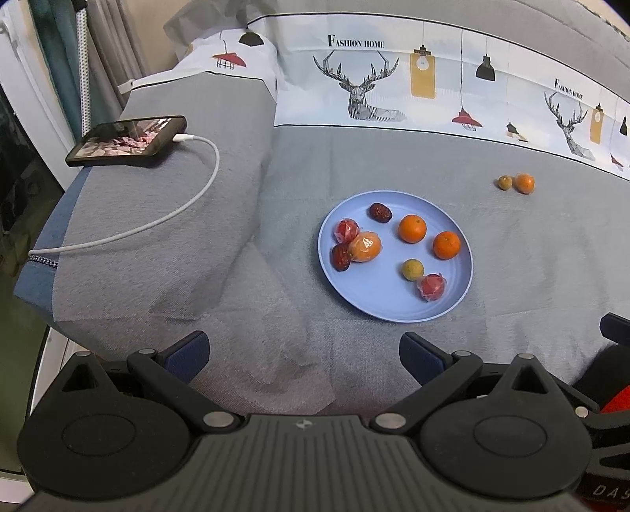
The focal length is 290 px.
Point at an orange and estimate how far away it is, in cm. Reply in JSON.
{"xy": [412, 228], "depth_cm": 35.6}
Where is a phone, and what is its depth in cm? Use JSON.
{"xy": [128, 141], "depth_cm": 25.9}
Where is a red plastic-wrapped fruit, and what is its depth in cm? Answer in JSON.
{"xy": [432, 286], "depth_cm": 31.2}
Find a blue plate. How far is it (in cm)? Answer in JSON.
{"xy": [375, 286], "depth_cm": 33.8}
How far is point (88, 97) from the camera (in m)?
0.439
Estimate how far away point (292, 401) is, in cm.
24.7
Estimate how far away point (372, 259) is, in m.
0.352
